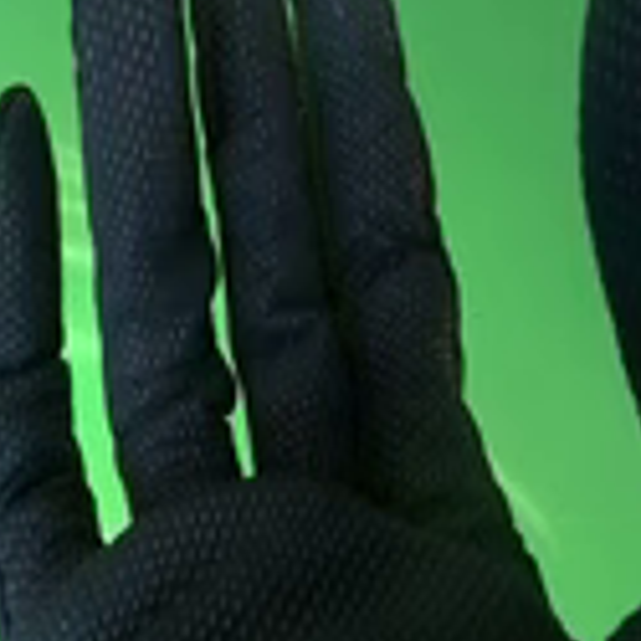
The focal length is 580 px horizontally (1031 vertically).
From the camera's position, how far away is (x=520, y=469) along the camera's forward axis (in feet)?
2.88

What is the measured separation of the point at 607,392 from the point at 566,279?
12.2cm

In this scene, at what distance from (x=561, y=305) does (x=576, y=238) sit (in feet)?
0.19

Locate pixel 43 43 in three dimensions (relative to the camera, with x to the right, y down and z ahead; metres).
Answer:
(-0.338, -0.191, 0.665)

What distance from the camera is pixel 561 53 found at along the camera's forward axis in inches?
32.76

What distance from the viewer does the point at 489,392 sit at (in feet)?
2.80

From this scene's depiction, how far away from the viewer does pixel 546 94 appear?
83.2 centimetres

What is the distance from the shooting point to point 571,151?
855mm

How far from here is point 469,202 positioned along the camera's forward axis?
31.99 inches

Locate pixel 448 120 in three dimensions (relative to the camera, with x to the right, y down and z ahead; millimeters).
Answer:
(165, -149, 792)

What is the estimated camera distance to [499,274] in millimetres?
838

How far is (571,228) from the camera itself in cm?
87.1

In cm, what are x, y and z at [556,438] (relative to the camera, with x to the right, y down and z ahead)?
(33.7, 9.6, 89.5)

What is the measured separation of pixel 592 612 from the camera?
93.8cm
